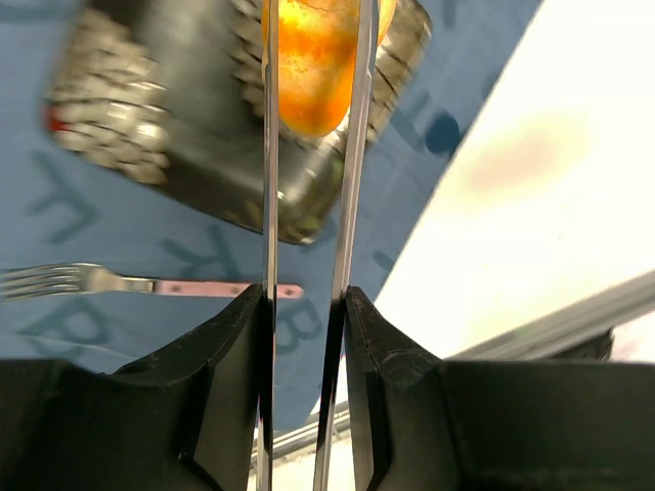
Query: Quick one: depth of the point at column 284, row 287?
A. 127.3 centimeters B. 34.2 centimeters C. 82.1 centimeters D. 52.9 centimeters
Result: B.
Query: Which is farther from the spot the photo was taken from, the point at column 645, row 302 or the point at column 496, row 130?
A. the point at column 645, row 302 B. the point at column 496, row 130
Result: A.
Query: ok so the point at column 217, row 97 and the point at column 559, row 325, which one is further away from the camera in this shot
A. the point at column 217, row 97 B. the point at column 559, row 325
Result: B.
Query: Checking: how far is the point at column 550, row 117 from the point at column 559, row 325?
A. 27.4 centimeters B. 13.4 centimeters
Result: A.
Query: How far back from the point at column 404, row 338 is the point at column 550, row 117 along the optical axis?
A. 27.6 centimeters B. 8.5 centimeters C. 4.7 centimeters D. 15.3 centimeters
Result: A.
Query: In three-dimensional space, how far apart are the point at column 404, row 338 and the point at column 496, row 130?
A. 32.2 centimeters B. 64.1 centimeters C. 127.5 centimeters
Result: A.
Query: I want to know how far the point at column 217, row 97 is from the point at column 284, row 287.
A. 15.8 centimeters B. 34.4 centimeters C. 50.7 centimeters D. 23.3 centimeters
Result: A.
